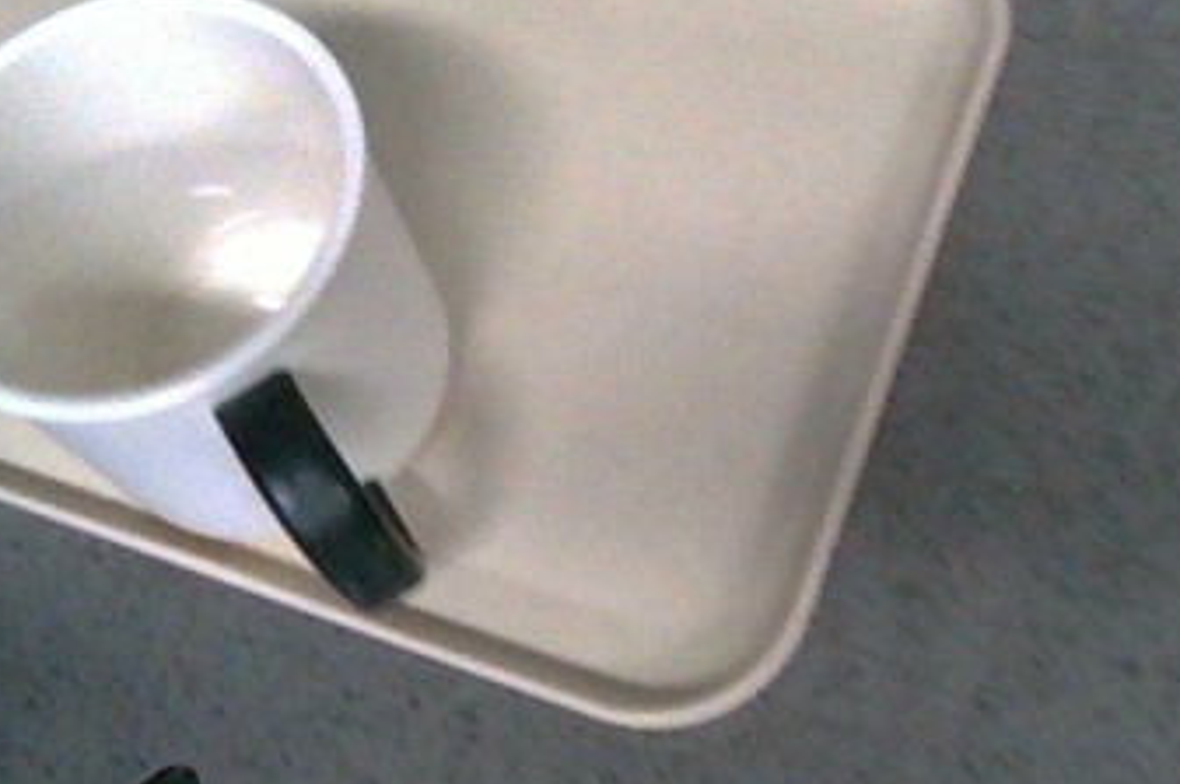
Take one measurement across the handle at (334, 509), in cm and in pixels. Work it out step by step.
Real size ~ 4.9 cm
Opposite edges: (243, 392), (400, 594)
Size in pixels = sqrt((400 - 243)**2 + (594 - 392)**2) = 256 px
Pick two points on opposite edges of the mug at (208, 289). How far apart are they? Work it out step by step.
Real size ~ 9.0 cm
Opposite edges: (94, 470), (343, 77)
Size in pixels = sqrt((343 - 94)**2 + (470 - 77)**2) = 465 px
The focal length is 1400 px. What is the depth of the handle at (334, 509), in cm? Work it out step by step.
Depth = focal length * real size / size in pixels = 1400 * 4.9 / 256 = 26.8 cm
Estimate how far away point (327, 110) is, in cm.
27.9
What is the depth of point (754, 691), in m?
0.304
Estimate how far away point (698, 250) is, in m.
0.348
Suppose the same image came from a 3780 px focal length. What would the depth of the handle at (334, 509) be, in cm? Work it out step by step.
Depth = focal length * real size / size in pixels = 3780 * 4.9 / 256 = 72.4 cm
